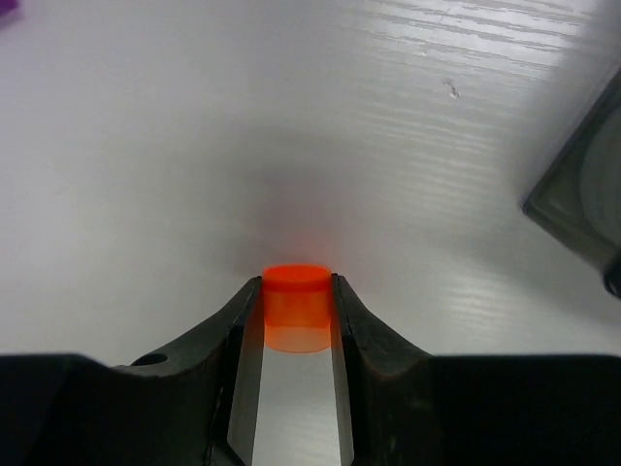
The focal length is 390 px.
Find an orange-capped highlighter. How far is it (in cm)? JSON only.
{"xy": [298, 298], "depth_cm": 13.5}
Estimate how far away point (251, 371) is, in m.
0.10
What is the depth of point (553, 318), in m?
0.16
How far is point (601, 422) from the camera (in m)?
0.03
